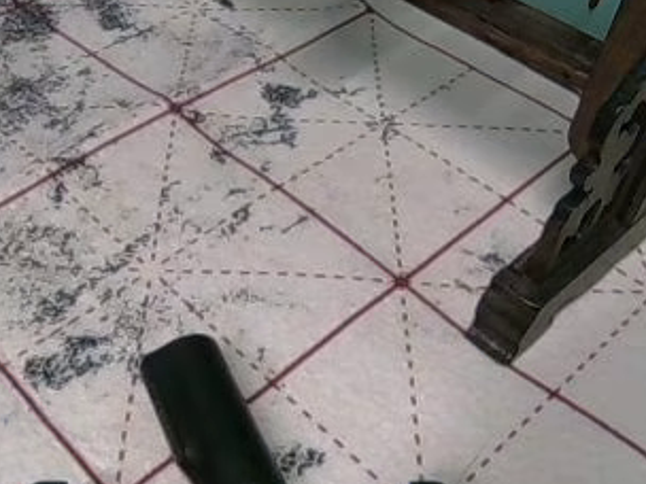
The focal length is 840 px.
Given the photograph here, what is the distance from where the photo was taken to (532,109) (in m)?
0.299

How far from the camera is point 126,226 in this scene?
9.68 inches

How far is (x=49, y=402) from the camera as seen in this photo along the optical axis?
20.3 cm

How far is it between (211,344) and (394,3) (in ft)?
0.629

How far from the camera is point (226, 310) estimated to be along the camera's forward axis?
227mm

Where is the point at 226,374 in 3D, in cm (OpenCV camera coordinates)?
(-2.3, 3.2, 19.8)

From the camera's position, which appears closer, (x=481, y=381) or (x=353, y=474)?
(x=353, y=474)

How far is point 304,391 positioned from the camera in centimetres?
21.2

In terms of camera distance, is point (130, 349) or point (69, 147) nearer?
point (130, 349)

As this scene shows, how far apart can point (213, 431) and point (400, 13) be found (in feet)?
0.683

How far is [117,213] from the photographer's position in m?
0.249

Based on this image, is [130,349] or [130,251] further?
[130,251]

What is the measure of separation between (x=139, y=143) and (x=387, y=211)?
0.084m

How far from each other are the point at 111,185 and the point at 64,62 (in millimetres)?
71

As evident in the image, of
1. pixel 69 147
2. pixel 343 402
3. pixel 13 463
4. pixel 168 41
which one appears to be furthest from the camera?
pixel 168 41

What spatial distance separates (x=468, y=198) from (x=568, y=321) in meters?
0.051

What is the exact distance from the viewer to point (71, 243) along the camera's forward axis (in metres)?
0.239

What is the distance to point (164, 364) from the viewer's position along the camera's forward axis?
197 millimetres

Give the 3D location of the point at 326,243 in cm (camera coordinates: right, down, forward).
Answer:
(0.0, 0.0, 24.8)

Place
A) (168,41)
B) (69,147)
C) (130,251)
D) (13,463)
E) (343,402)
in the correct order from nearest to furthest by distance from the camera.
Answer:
(13,463) < (343,402) < (130,251) < (69,147) < (168,41)

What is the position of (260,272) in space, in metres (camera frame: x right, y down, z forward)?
(-0.018, 0.009, 0.238)

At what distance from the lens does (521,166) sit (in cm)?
27.8

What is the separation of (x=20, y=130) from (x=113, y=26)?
69 millimetres
